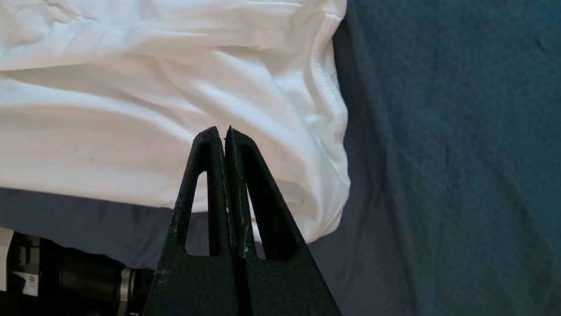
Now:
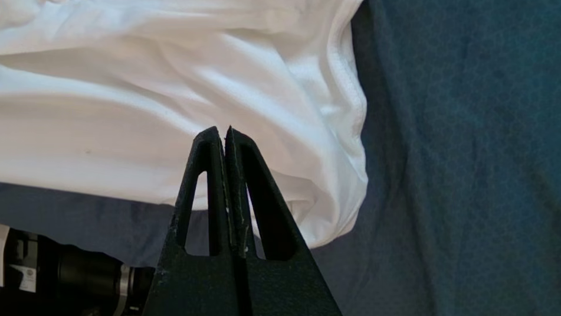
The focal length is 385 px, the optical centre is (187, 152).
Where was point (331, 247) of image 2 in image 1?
[317, 245]
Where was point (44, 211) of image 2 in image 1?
[50, 216]
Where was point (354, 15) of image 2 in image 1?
[334, 33]
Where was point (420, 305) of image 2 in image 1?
[403, 299]
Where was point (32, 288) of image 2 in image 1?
[34, 293]
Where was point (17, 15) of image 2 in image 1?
[28, 34]
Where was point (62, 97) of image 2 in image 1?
[69, 109]
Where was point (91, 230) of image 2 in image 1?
[94, 233]
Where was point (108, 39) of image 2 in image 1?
[112, 56]
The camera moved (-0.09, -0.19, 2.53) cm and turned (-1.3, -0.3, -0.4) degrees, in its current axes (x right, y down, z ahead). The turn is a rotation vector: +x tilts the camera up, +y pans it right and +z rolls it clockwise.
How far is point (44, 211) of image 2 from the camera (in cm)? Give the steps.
Same point in image 1: (50, 216)
Lens distortion: small
Corrected for the turn = (50, 216) rotated by (1.3, 0.3, 0.4) degrees = (52, 206)
Disparity in x = 52 - 44 = 8 px, too small to triangulate
Depth by eye ≈ 37.2 cm
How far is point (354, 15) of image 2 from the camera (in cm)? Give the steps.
Same point in image 1: (334, 33)
Lens distortion: small
Corrected for the turn = (334, 33) rotated by (1.3, 0.3, 0.4) degrees = (338, 24)
Disparity in x = 338 - 354 = -16 px
Pixels from centre = 338 - 187 = 151 px
Depth = (focal length * move right - pixels from centre * move ahead) / disparity = (385 * (-0.09) - 151 * 2.53) / (-16) = (-34.65 - 382.03) / (-16) = -416.68 / (-16) = 26.0 cm
